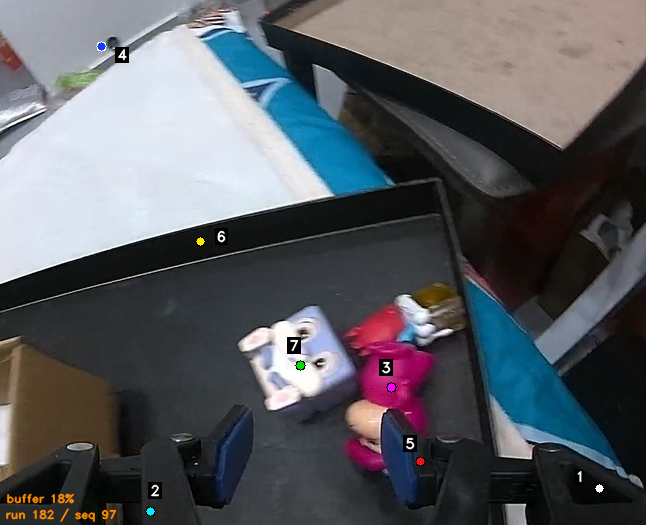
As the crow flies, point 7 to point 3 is 4.7 centimeters.
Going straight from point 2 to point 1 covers 7.9 centimeters.
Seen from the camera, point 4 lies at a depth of 126.2 centimeters.
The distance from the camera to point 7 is 22.6 centimeters.
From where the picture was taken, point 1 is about 6.8 centimeters away.
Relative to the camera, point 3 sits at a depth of 21.0 centimeters.
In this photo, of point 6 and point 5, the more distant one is point 6.
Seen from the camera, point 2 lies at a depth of 6.2 centimeters.
